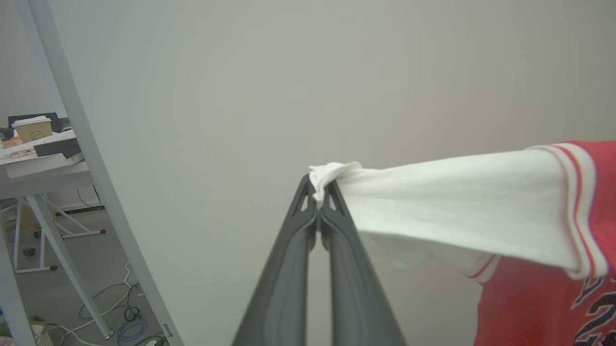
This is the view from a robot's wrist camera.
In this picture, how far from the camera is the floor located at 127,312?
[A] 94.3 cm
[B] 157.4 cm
A
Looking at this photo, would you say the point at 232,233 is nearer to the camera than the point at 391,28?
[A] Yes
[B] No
B
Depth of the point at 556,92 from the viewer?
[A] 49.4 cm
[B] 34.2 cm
B
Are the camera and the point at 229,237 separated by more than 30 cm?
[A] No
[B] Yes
B
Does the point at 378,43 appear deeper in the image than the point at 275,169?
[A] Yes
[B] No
B
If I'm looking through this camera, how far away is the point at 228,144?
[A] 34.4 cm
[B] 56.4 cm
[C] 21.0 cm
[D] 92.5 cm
A
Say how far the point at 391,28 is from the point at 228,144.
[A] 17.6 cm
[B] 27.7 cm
B
